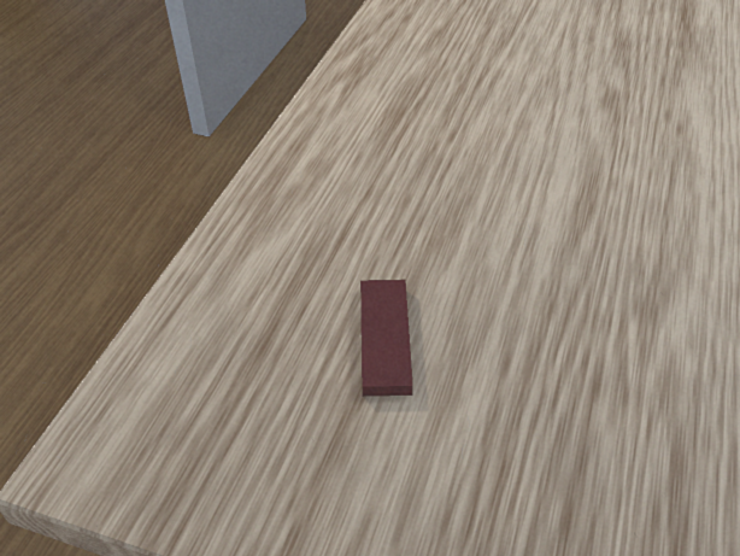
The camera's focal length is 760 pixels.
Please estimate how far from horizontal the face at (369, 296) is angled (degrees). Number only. 0
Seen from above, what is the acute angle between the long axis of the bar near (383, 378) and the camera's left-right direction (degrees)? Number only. 89
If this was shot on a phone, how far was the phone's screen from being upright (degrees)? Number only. 46
